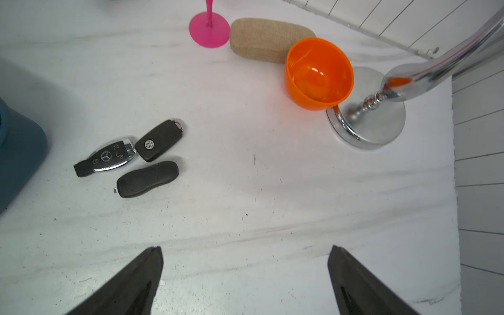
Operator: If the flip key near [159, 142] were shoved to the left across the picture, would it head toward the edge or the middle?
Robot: the edge
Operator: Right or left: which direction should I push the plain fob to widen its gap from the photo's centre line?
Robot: left
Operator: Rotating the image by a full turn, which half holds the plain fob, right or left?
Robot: left
